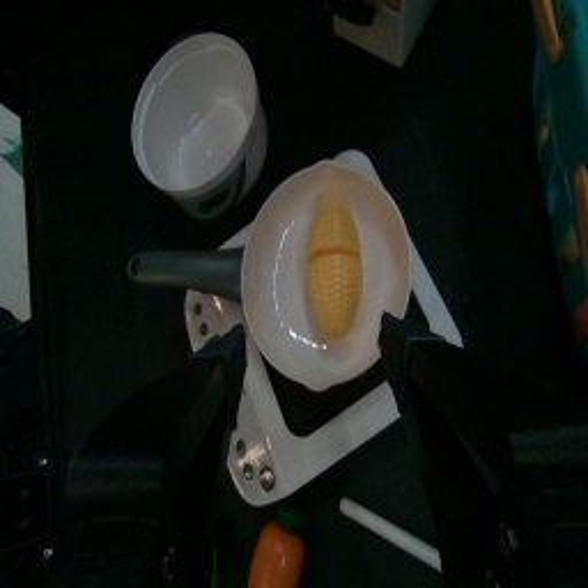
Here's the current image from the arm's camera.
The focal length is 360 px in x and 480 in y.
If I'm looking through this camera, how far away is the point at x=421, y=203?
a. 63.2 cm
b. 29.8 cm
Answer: b
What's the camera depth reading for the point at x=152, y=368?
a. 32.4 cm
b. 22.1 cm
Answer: a
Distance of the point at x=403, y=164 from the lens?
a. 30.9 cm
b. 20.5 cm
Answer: a
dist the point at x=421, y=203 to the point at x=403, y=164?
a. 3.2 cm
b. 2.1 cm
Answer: a
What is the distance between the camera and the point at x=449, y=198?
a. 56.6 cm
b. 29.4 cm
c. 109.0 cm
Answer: b
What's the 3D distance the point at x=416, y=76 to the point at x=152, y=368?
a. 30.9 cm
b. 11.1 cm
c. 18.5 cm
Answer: a
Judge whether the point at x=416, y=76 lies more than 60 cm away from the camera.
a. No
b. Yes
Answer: a
